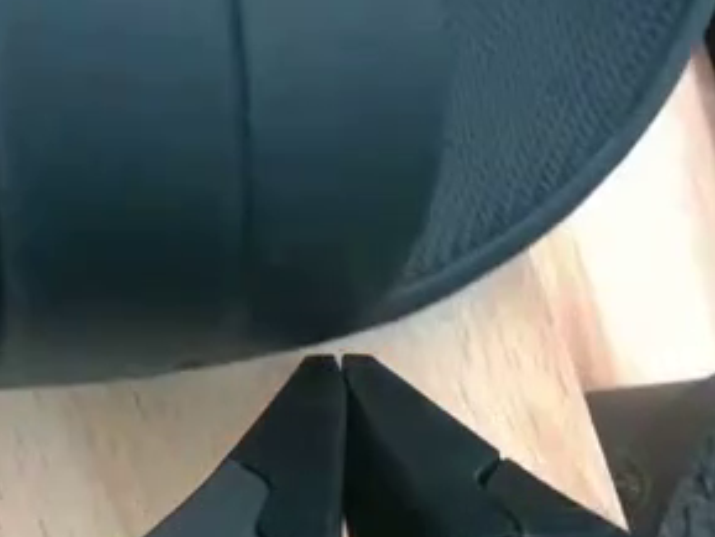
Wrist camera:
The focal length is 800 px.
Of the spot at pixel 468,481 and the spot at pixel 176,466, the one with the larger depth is the spot at pixel 176,466.
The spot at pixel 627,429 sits 9.3 in from the camera.
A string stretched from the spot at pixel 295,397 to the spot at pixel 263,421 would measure 0.3 in.
